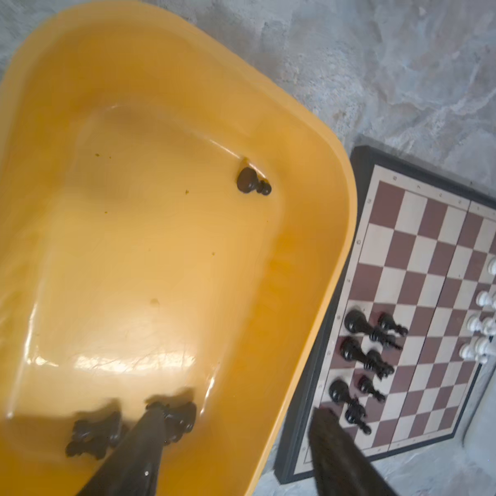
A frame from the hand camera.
Please provide the x, y, z coordinates, in meters, of the black pawn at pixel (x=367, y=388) in a frame centered at the closed fingertips of the gripper and aligned with the camera (x right, y up, z forward).

(0.127, -0.061, 0.173)

